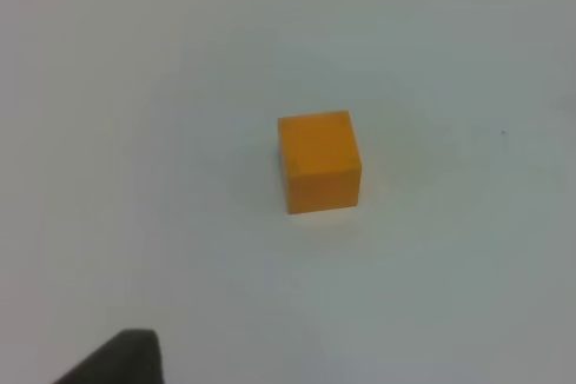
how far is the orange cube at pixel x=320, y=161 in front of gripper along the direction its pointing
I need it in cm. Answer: 24.3
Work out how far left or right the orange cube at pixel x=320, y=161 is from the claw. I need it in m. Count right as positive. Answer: -0.034
